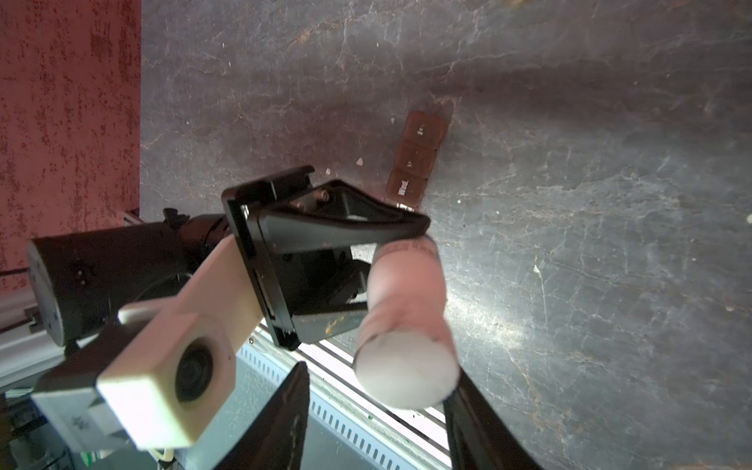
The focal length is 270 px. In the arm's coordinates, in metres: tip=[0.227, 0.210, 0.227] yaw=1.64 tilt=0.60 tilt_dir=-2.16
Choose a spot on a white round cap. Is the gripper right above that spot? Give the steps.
White round cap: pixel (405, 366)
Going straight down, the gripper lands at: (464, 257)
Offset right in the image ~ 0.017 m, ignoring height (the point only appears left of the landing spot because of the viewpoint)
Offset up in the image ~ 0.016 m, ignoring height (the point only appears below the landing spot because of the viewpoint)
Image right, in the arm's axes = (cos(yaw), sin(yaw)) = (cos(1.64), sin(1.64)) = (-0.069, 0.998)
Image up, in the arm's axes = (-sin(yaw), cos(yaw)) = (-0.998, -0.069)
Move = offset right * image right + offset up * image up = 0.017 * (-0.069, 0.998) + 0.016 * (-0.998, -0.069) = (-0.017, 0.016) m
Target = tip + move = (0.227, 0.210) + (-0.017, 0.016) = (0.210, 0.226) m
Length of the move = sqrt((-0.017)**2 + 0.016**2) = 0.023 m
Lined up (within 0.02 m)? 0.023 >= 0.02, so no
